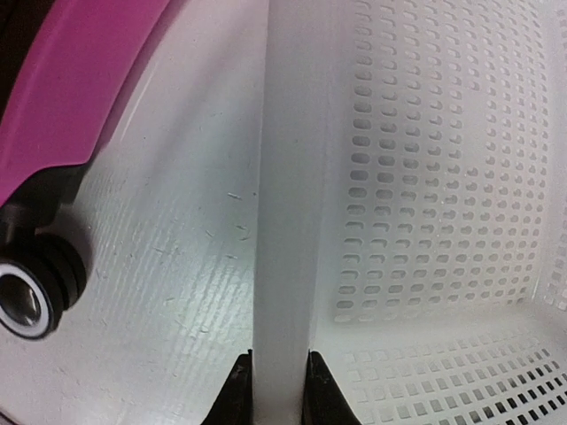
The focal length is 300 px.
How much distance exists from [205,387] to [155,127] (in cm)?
17.4

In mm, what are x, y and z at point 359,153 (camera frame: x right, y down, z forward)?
(46, -33, 164)

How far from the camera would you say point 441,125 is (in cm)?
16.2

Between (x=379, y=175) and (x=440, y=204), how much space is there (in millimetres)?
46

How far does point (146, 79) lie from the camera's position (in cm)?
15.3

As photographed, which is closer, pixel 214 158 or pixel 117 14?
pixel 117 14

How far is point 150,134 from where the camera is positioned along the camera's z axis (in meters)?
0.16

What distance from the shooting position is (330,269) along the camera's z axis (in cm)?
17.5

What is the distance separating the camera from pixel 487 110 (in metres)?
0.16

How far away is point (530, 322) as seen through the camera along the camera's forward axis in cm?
17.6

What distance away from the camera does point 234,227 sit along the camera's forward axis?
6.68 inches

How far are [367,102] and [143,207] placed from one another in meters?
0.14

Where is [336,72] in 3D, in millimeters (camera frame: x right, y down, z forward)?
(32, -78, 153)

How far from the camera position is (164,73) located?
0.15 m

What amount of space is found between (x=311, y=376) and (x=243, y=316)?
11.4 centimetres

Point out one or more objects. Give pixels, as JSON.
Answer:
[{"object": "white mesh basket", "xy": [285, 221]}]

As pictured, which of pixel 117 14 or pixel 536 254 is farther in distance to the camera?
pixel 536 254

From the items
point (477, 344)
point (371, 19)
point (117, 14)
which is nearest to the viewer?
point (117, 14)
